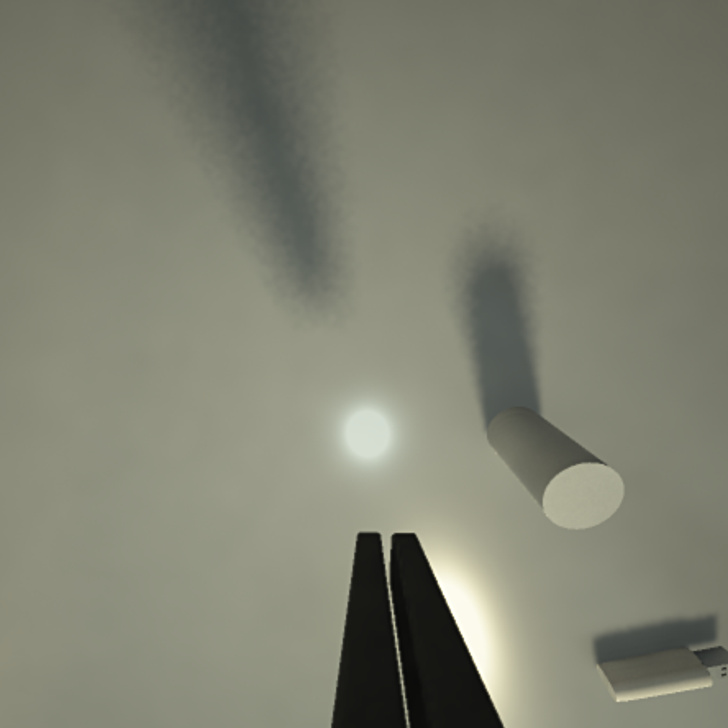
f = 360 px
How far is the cylinder at 555,469 located from the surface at 479,209?
1) 17 mm
2) 74 mm
3) 36 mm
2) 74 mm
Which one's nearer, the plug at 666,673 or the cylinder at 555,469?
1) the cylinder
2) the plug
1) the cylinder
The surface at 192,625 to the plug at 666,673, how far?
1) 319 mm
2) 198 mm
2) 198 mm
At what distance from the camera does the surface at 679,140 appear?
1) 33 mm
2) 199 mm
3) 109 mm
4) 60 mm
3) 109 mm
Camera distance of the surface at 317,291?
1) 114 mm
2) 220 mm
1) 114 mm
Say whether the surface at 192,625 sits closer to the lens than the surface at 263,104 does.
1) No
2) Yes
1) No
